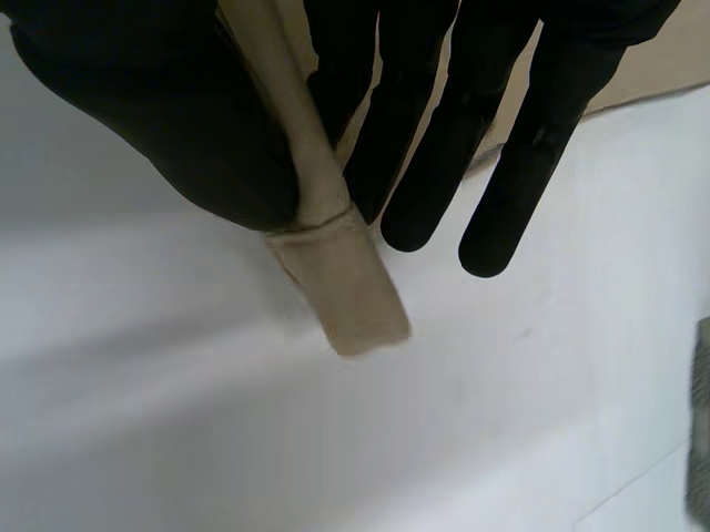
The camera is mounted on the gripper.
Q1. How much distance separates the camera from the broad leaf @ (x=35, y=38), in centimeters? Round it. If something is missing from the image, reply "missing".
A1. missing

Q2. Which object, point (x=418, y=294) or the table @ (x=166, y=421), has more distance to the camera? If something is missing from the image, reply "missing".
A2. point (x=418, y=294)

Q3. what's the real distance point (x=649, y=51) to point (x=675, y=328)
I need it in centimeters. Round it.
A3. 19 cm

Q4. How far back from the lens is point (x=80, y=171), in centimeters? Round it.
A4. 14 cm

